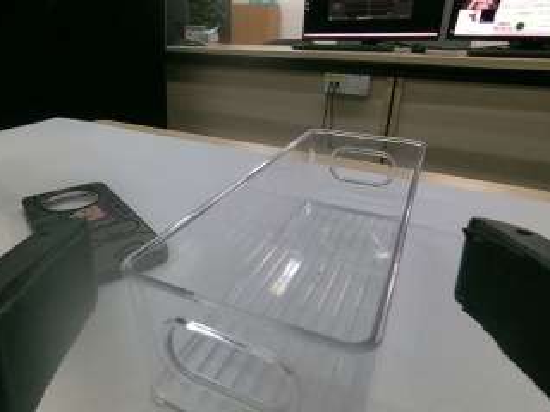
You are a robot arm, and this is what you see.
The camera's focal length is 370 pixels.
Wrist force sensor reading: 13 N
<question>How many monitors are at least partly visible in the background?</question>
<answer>Two monitors are at least partly visible in the background.</answer>
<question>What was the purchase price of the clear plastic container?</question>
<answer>The purchase price of the container cannot be determined from the photo.</answer>
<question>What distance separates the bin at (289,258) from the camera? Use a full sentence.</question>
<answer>Looking through the camera, the bin at (289,258) is about 28.3 centimetres away.</answer>
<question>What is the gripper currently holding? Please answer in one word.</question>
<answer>Nothing</answer>
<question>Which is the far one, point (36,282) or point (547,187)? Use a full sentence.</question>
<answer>Given point (36,282) and point (547,187), the farther one from the lens is point (547,187).</answer>
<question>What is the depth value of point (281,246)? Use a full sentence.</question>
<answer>Point (281,246) sits 29.7 centimetres from the camera.</answer>
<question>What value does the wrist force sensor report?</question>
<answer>It reports 13 N.</answer>
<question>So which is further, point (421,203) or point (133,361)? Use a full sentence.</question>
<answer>In this photo, of point (421,203) and point (133,361), the more distant one is point (421,203).</answer>
